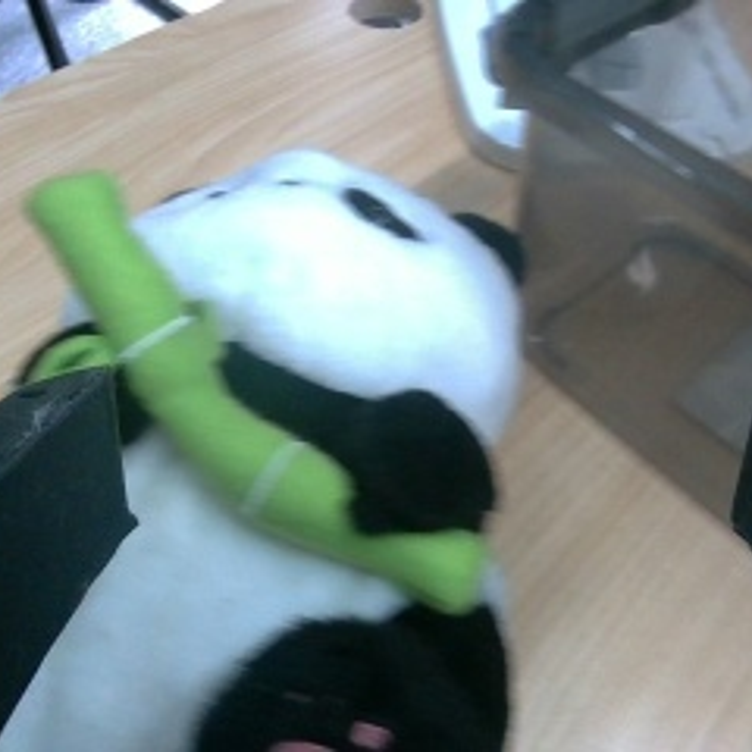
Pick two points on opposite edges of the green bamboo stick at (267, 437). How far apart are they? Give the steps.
True size: about 11.7 cm
Edge pixels: (26, 203), (444, 609)
Apparent size = sqrt((444 - 26)^2 + (609 - 203)^2) = 583 px
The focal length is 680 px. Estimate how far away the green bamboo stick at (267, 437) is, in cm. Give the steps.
Distance from the camera = focal length * true size / apparent size = 680 * 11.7 / 583 = 13.6 cm
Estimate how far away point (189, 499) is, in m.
0.141
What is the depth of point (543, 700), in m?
0.211
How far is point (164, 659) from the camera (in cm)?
12.9
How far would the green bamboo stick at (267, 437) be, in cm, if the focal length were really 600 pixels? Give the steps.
Distance from the camera = focal length * true size / apparent size = 600 * 11.7 / 583 = 12.0 cm
